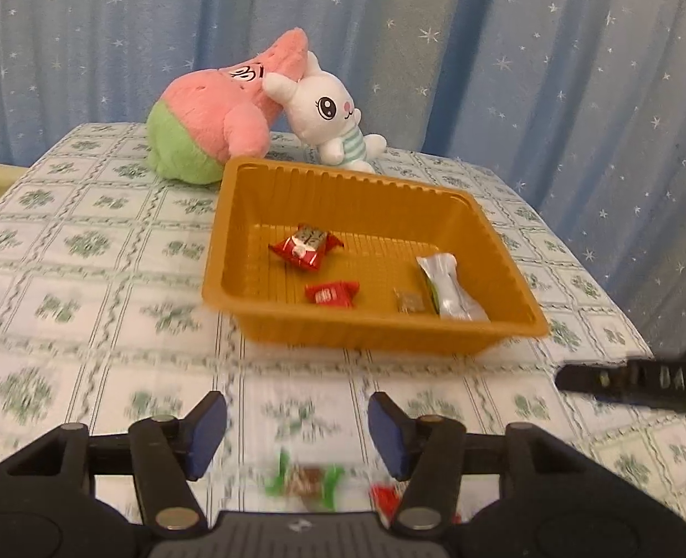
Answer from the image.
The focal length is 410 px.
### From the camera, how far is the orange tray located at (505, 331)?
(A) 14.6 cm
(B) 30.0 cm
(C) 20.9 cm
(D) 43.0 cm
B

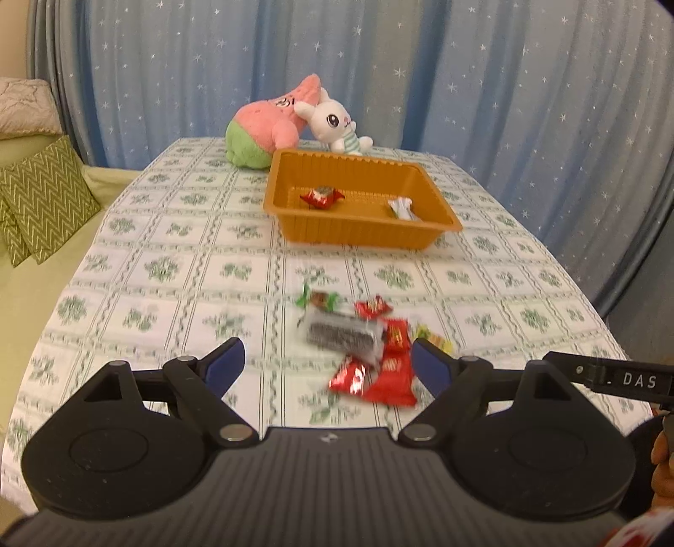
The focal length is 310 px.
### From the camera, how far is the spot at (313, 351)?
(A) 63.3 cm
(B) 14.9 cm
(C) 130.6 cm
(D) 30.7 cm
D

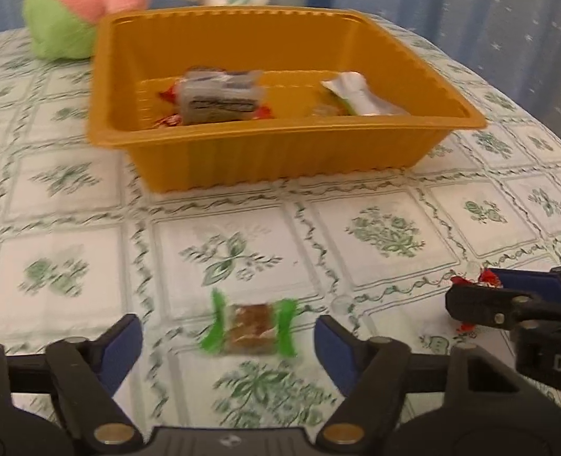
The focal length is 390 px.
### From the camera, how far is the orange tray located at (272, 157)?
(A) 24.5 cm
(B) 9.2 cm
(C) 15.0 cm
A

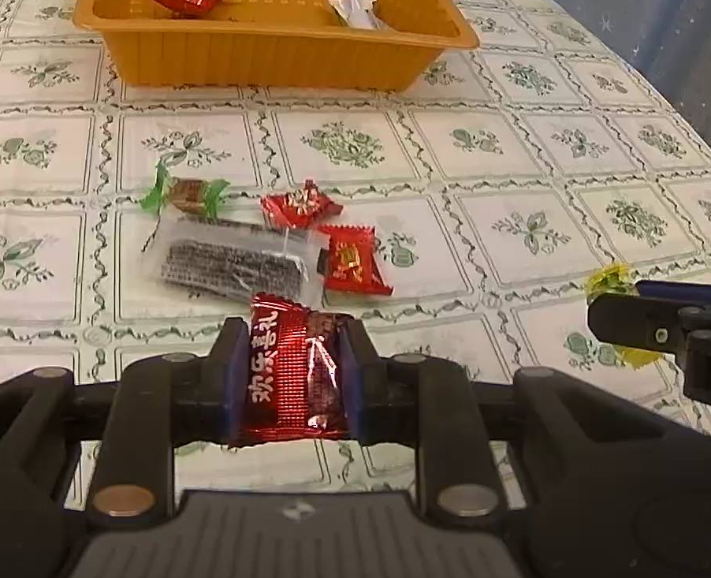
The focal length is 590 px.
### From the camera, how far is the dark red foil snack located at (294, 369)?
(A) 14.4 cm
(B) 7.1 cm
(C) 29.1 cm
A

